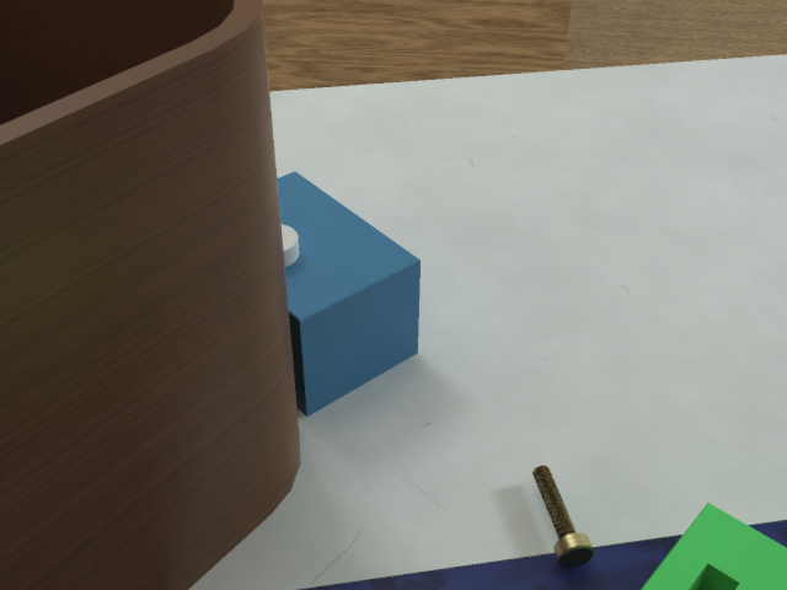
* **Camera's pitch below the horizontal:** 39°
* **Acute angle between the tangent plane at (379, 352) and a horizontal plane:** 90°
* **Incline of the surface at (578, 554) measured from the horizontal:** 89°
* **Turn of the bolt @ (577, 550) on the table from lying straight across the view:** 79°
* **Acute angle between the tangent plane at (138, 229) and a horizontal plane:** 90°
